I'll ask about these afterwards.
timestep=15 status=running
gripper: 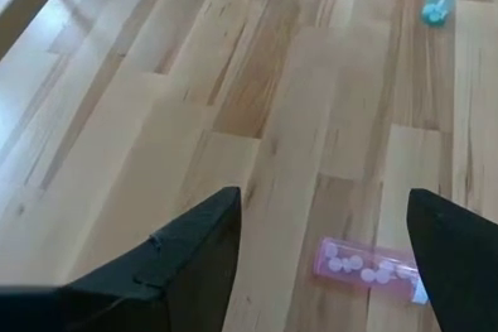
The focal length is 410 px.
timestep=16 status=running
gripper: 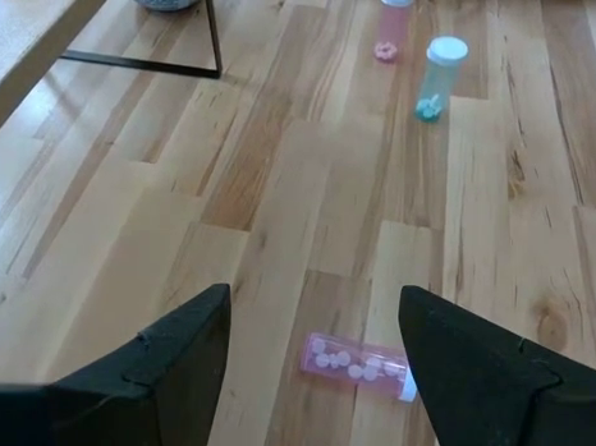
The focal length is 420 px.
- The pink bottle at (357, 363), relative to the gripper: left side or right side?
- Right.
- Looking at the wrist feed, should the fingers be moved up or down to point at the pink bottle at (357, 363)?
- Down.
